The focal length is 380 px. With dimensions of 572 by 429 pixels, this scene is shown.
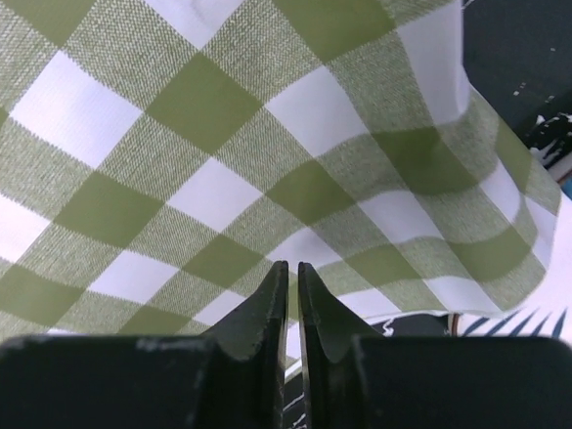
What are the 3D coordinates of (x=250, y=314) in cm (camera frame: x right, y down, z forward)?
(-0.9, 2.4, 9.4)

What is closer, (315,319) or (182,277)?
(315,319)

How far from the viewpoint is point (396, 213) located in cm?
16.0

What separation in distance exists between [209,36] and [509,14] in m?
0.11

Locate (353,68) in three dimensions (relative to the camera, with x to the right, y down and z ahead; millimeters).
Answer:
(22, -48, 125)

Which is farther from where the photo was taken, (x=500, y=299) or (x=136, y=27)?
(x=500, y=299)

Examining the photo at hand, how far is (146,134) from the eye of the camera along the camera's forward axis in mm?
124

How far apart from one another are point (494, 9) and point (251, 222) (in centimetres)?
11.7

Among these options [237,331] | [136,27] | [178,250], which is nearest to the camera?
[237,331]

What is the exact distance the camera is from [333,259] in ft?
0.57

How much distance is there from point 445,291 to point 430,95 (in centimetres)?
9.2

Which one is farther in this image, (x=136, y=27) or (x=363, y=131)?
(x=363, y=131)

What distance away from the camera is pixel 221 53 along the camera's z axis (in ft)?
0.38

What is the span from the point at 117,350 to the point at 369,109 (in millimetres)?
121

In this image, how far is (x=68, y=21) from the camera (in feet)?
0.33

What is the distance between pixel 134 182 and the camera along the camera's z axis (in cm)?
13.2

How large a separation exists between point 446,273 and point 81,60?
0.522 feet

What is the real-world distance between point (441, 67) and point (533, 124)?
2.83 inches

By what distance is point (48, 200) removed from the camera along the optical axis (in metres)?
0.13

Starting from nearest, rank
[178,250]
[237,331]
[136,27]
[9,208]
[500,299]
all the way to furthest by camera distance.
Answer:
1. [237,331]
2. [136,27]
3. [9,208]
4. [178,250]
5. [500,299]

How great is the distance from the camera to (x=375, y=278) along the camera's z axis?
0.18 metres

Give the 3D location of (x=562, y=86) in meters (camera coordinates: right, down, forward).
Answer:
(0.117, -0.054, 0.158)

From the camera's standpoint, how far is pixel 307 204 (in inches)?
6.14
